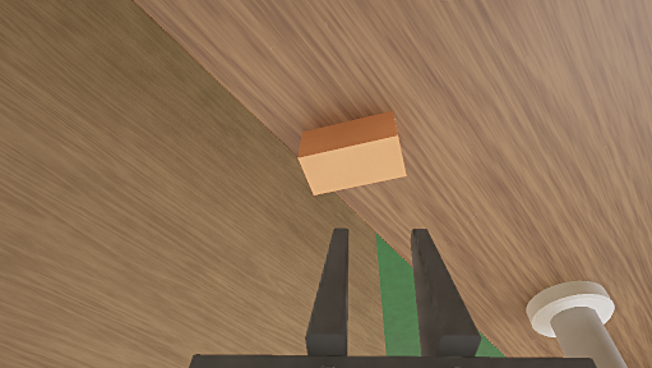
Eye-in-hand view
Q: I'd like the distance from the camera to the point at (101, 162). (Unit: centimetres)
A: 56.3 cm
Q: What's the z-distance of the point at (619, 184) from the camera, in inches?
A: 12.4 in
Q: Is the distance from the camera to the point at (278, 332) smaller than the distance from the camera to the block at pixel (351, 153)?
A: no
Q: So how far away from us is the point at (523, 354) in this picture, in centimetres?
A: 51.2 cm
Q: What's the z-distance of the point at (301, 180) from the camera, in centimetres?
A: 100.2 cm
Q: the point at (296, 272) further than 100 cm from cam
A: no
